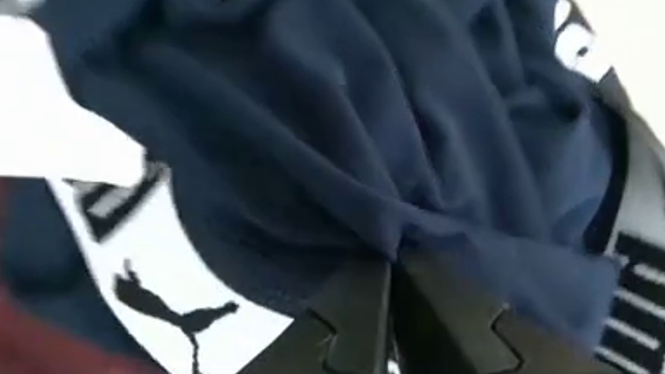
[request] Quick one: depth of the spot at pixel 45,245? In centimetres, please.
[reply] 14.4
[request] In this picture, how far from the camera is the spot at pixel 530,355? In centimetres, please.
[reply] 6.3
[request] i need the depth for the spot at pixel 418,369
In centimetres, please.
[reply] 8.7
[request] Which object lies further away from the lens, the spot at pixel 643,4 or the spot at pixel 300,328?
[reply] spot at pixel 643,4
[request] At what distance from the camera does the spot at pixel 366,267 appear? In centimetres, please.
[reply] 9.0
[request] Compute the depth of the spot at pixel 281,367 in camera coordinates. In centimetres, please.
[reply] 6.1
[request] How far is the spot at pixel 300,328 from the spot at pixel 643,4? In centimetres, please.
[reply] 18.3
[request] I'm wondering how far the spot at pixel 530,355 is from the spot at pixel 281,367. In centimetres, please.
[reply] 2.8
